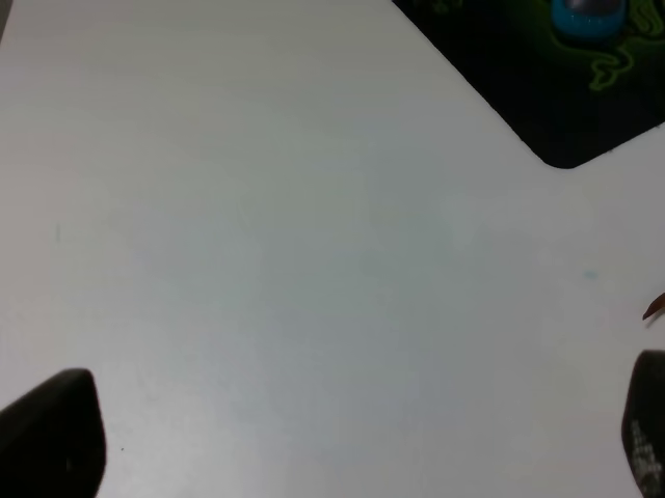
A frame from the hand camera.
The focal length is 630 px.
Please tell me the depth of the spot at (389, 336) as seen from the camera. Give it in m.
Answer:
0.381m
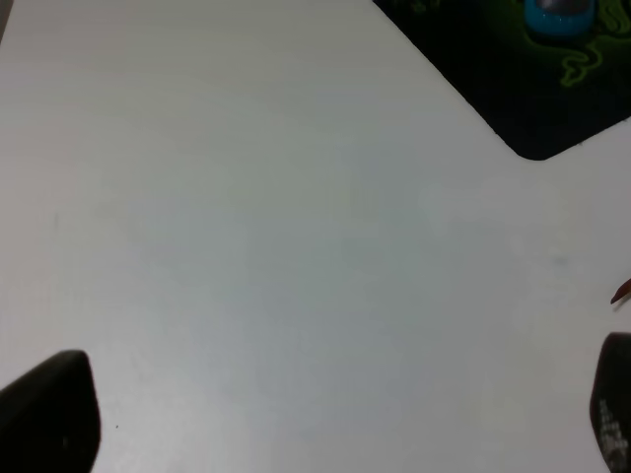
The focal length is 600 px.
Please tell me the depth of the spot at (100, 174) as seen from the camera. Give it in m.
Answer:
0.457m
